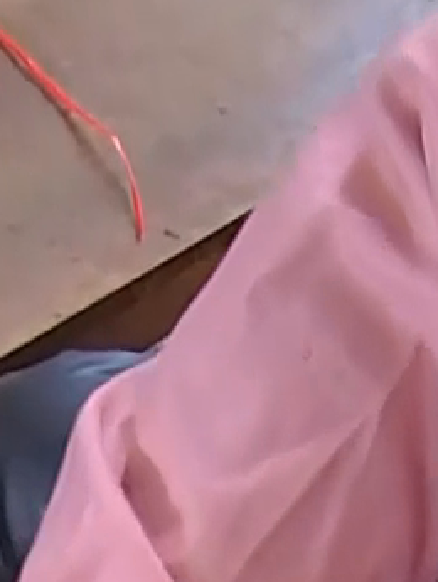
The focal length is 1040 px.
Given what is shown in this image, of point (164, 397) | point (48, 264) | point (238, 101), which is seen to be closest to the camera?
point (164, 397)

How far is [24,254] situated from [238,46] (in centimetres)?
18.7

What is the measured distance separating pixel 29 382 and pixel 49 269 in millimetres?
93

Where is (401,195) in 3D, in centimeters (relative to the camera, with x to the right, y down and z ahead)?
(4.9, -2.5, 29.0)

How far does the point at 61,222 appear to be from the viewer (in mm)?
536

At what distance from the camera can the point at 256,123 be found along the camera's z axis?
0.60 meters

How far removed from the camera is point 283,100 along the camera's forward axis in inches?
23.63

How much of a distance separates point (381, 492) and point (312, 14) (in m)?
0.42

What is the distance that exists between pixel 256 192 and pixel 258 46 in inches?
4.22

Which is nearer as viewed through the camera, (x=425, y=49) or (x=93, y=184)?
(x=425, y=49)

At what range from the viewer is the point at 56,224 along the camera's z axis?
1.760 feet

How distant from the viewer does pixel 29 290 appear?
511 millimetres

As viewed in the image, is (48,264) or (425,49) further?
(48,264)

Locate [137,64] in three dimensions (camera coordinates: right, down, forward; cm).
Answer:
(-4.9, -13.2, 62.4)

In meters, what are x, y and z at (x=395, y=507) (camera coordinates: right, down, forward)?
(0.049, 0.061, 0.290)

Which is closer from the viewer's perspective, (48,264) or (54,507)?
(54,507)

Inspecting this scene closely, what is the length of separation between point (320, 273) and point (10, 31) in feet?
1.31

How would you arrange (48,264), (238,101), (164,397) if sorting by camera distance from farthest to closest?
1. (238,101)
2. (48,264)
3. (164,397)

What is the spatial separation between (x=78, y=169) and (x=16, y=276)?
0.261 feet

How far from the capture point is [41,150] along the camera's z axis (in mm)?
576

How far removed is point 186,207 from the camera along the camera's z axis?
0.55 meters

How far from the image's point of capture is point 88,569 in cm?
26.6

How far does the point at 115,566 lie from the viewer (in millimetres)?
263
